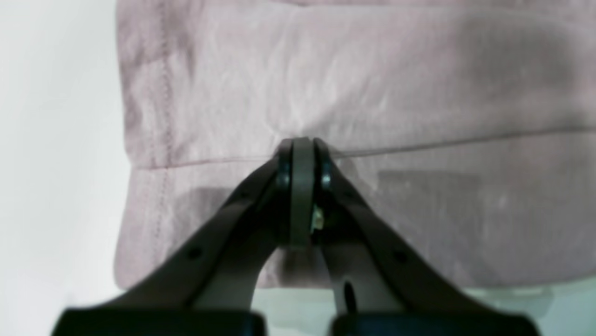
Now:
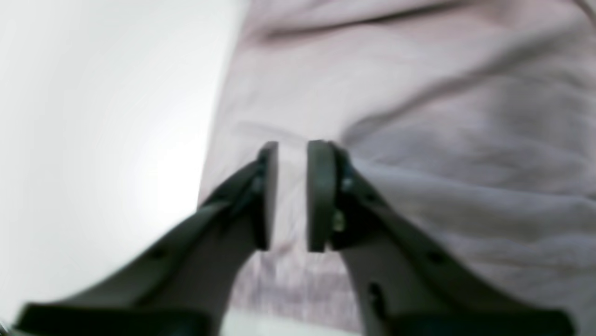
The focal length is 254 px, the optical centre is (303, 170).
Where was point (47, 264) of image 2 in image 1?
out of view
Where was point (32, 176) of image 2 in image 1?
out of view
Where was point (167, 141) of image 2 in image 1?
out of view
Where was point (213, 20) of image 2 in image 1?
out of view
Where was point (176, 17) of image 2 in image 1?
out of view
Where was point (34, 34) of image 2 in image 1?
out of view
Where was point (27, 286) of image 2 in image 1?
out of view
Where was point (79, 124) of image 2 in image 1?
out of view
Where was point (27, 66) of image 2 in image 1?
out of view
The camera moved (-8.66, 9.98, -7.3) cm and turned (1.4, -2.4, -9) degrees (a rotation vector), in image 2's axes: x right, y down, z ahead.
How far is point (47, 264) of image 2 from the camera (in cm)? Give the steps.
Match in image 1: out of view, so can't triangulate
Estimated depth ≈ 25.3 cm
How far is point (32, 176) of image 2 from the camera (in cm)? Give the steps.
Match in image 1: out of view, so can't triangulate
Estimated depth ≈ 23.7 cm
